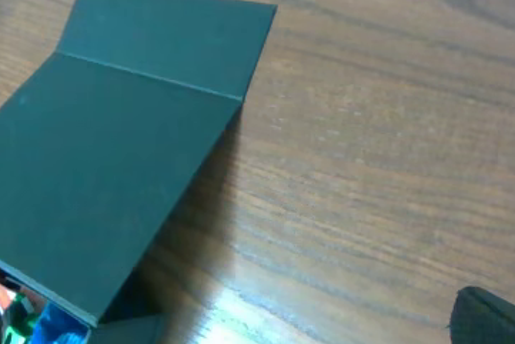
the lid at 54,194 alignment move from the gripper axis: 4.7 inches to the left; 3.6 inches down.
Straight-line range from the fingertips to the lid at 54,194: 10.4 inches.
